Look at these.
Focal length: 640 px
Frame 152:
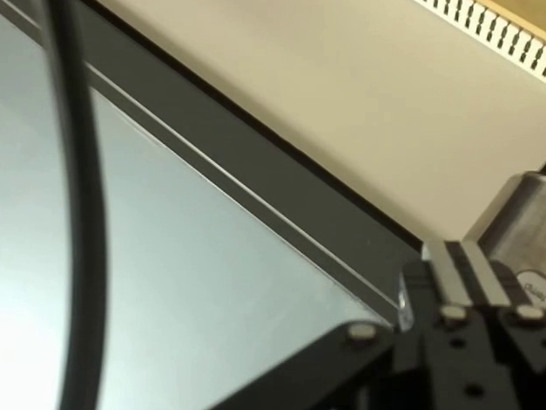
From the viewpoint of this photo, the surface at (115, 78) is 0.672 meters away.
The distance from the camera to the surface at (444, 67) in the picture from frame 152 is 0.577 meters.
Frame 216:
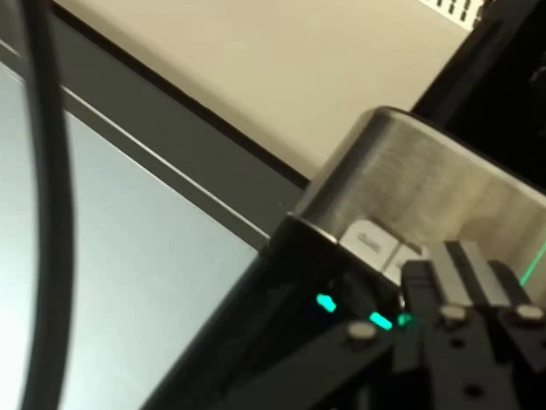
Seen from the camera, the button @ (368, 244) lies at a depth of 0.183 meters.
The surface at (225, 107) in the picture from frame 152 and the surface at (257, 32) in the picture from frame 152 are 0.081 meters apart.
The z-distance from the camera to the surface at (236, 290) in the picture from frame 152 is 0.648 meters.
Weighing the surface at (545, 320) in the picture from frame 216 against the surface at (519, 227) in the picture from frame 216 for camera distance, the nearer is the surface at (545, 320) in the picture from frame 216.
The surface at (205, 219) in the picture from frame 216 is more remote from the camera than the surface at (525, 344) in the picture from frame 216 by 0.473 meters.
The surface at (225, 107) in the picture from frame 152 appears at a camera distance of 0.656 meters.
